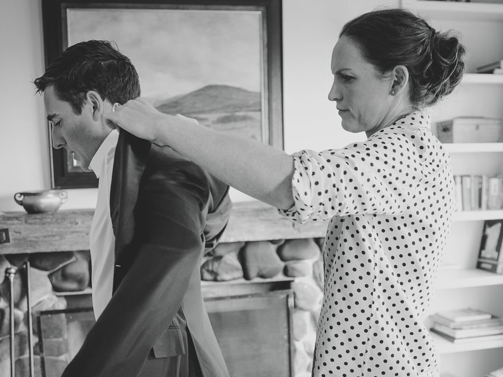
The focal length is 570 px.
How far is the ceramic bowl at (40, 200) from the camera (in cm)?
243.2
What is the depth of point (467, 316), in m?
3.236
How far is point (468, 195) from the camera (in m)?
3.170
